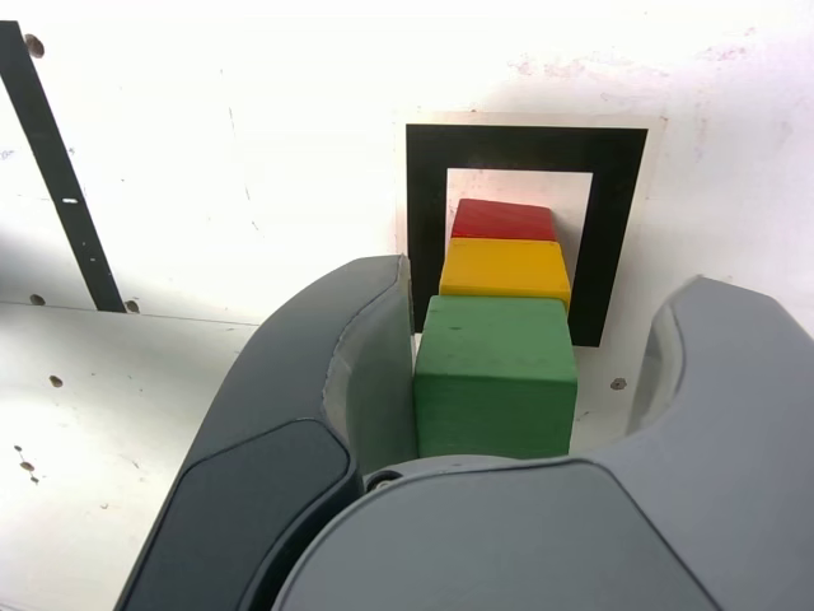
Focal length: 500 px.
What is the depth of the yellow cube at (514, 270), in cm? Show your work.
True size ≈ 4.0 cm
Endpoints: (445, 262), (566, 276)
Size in the image = √((566 - 445)² + (276 - 262)²) = 122 px
Distance = focal length × true size / size in the image = 500 × 4.0 / 122 = 16.4 cm
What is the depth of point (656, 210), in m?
0.212
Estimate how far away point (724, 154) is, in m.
0.196
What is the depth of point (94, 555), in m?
0.457
